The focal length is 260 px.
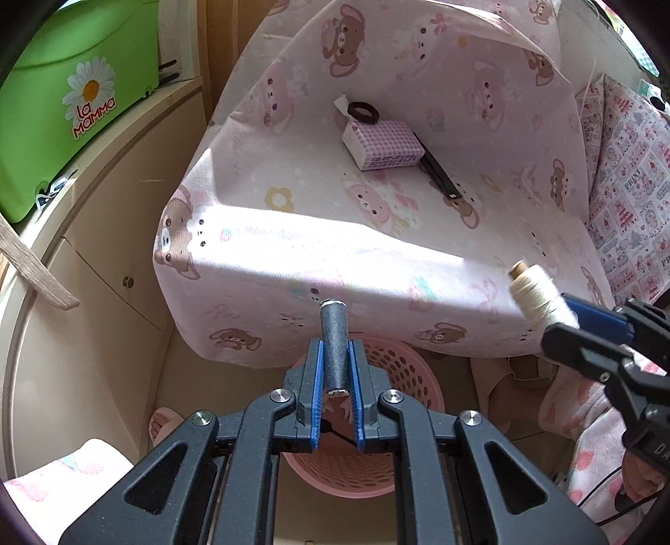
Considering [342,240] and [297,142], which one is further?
[297,142]

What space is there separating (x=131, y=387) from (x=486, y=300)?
56.9 cm

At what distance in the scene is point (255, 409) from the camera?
0.237 feet

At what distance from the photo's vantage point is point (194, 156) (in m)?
0.241

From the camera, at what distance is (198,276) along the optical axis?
0.177 m

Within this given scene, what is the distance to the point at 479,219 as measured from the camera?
229 millimetres

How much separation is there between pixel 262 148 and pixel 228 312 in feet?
0.575

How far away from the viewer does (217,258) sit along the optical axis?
0.552 ft

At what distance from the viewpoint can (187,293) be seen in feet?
0.661

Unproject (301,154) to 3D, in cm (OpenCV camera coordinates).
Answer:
(-3.2, -12.5, 23.5)

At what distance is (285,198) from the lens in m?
0.207

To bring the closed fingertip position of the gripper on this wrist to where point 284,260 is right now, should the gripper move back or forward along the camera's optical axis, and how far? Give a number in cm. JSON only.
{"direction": "forward", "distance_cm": 4.4}

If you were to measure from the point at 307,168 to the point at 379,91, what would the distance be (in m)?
0.129

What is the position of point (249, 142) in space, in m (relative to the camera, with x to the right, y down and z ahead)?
(-0.082, -0.133, 0.214)

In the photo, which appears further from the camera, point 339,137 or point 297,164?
point 339,137

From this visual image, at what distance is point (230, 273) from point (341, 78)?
9.48 inches

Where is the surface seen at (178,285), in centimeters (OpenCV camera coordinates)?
(-13.2, 0.5, 19.0)

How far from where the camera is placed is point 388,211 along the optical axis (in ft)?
0.701

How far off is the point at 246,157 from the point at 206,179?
48 millimetres

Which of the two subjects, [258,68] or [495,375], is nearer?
[258,68]

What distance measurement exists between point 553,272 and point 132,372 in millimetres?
672

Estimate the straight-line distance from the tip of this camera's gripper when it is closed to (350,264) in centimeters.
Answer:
6.8

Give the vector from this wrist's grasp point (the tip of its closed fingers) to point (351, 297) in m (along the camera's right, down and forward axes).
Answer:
(0.012, -0.023, 0.043)

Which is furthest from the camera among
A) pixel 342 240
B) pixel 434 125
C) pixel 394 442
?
pixel 434 125

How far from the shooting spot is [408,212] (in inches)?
8.53

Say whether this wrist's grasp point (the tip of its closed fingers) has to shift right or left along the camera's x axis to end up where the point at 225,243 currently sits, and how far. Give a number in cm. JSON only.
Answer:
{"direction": "left", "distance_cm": 7.9}

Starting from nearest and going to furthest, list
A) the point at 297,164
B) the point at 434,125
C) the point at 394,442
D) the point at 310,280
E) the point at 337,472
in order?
1. the point at 394,442
2. the point at 310,280
3. the point at 297,164
4. the point at 434,125
5. the point at 337,472
